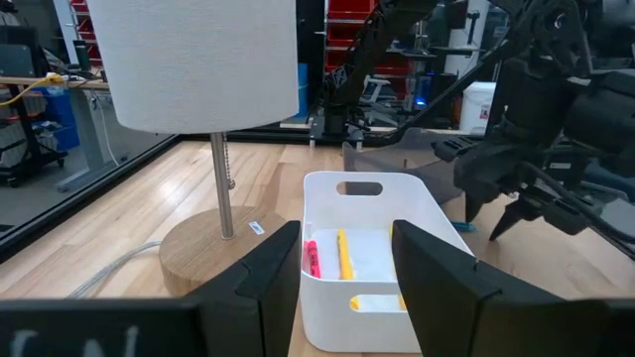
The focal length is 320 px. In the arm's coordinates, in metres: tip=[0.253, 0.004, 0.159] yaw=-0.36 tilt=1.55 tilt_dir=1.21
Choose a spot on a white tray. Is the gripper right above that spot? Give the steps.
White tray: at (436, 223)
Where the gripper would land: below the picture
Error right in the picture ≈ 0.110 m
Error up in the picture ≈ 0.192 m
Picture right, in the arm's axes = (cos(yaw), sin(yaw)) = (cos(-0.36), sin(-0.36)) = (0.936, -0.352)
Picture up, in the arm's axes = (-sin(yaw), cos(yaw)) = (0.352, 0.936)
Move = error right × picture right + error up × picture up = 0.110 × (0.936, -0.352) + 0.192 × (0.352, 0.936) = (0.171, 0.141) m
Goal = tip + move = (0.253, 0.004) + (0.171, 0.141) = (0.424, 0.145) m
Distance to move = √(0.171² + 0.141²) = 0.222 m
Lined up (within 0.02 m)? 0.222 ≥ 0.02, so no
